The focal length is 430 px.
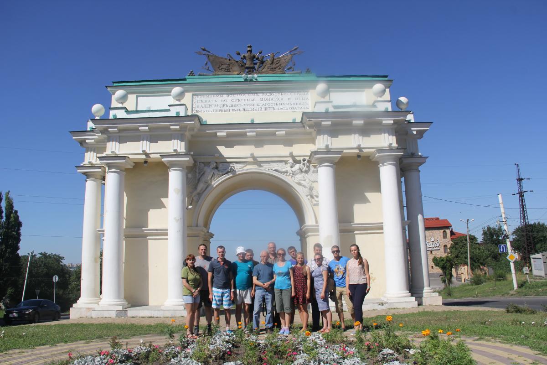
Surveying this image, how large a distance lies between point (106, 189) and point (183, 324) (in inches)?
244

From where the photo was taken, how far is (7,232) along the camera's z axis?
33.3 m

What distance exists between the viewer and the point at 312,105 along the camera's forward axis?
16531mm

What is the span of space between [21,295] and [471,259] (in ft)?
170

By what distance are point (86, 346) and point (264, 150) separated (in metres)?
9.58

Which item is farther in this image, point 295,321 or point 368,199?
point 368,199

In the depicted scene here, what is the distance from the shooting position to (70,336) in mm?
9703

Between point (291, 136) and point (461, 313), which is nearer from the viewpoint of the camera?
point (461, 313)

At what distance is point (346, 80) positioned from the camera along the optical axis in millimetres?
16766

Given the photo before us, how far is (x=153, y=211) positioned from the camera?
15.9 m

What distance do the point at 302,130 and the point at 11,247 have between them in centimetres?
2824

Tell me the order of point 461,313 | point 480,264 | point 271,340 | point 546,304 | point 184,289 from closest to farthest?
1. point 271,340
2. point 184,289
3. point 461,313
4. point 546,304
5. point 480,264

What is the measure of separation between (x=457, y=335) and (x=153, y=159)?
36.8 ft

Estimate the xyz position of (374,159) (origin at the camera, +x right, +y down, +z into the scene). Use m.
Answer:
(3.71, -0.87, 15.82)

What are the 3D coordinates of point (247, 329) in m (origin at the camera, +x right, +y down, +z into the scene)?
(-0.48, 2.74, 8.01)

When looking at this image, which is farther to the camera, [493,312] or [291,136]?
[291,136]

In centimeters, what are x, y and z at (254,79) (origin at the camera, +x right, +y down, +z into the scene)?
(-76, -414, 1719)

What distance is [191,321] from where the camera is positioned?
27.5 feet

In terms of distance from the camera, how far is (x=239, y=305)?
30.0 feet

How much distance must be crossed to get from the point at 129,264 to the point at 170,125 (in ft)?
17.1

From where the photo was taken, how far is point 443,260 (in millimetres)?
42031

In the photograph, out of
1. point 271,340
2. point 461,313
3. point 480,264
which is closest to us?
point 271,340

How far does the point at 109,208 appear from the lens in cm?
1482
